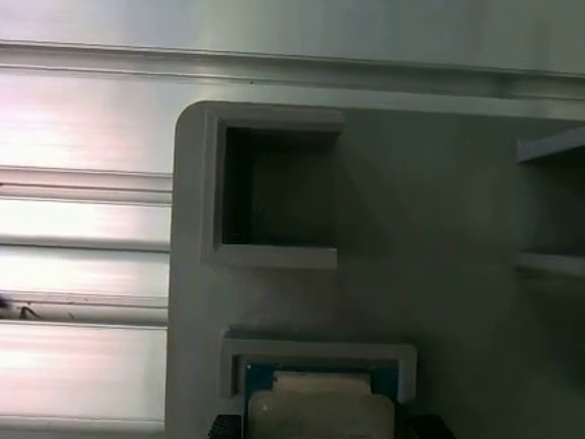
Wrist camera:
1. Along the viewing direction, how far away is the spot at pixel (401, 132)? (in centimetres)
16.6
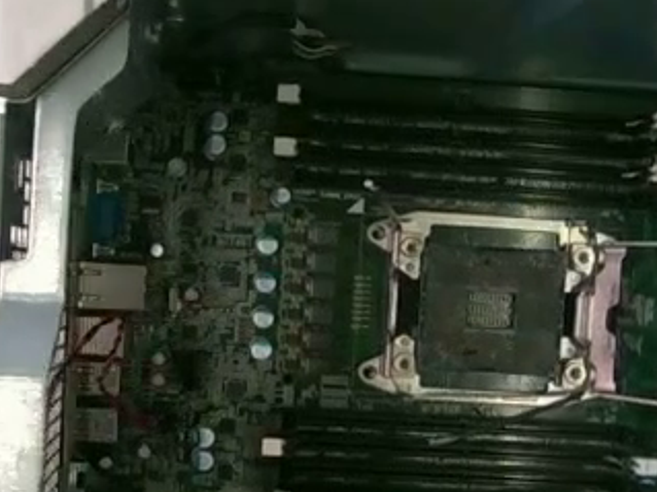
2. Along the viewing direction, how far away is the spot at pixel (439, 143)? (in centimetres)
34.1
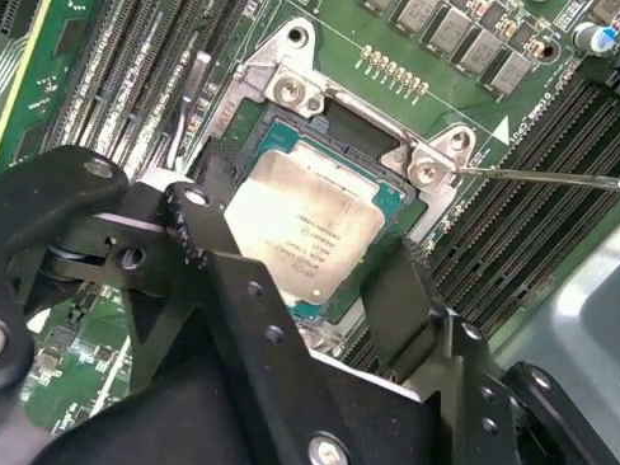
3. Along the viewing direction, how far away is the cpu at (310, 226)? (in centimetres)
15.3
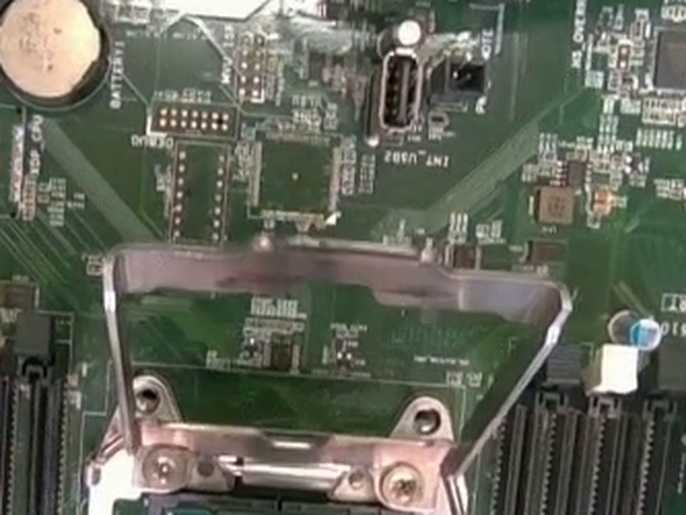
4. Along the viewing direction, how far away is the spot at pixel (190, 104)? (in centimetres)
16.2
